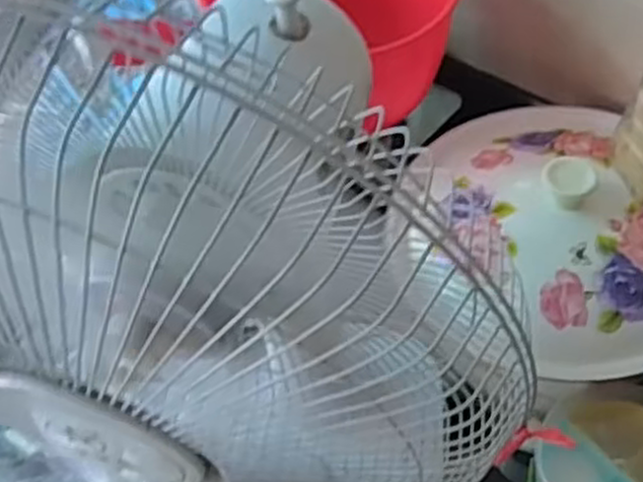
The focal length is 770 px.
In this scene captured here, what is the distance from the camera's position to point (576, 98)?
0.713 meters

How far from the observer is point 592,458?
1.753 feet

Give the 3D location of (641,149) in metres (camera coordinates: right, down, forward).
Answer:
(0.247, -0.071, 0.574)

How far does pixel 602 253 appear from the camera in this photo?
547 millimetres

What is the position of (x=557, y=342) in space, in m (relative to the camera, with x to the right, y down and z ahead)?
(0.169, 0.072, 0.530)

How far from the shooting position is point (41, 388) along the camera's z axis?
0.298m

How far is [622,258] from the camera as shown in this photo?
0.545 m

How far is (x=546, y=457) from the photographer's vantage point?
0.547m

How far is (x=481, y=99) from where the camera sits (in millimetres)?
815

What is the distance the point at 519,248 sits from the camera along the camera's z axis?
1.848ft

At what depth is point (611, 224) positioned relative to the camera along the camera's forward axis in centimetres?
55.9
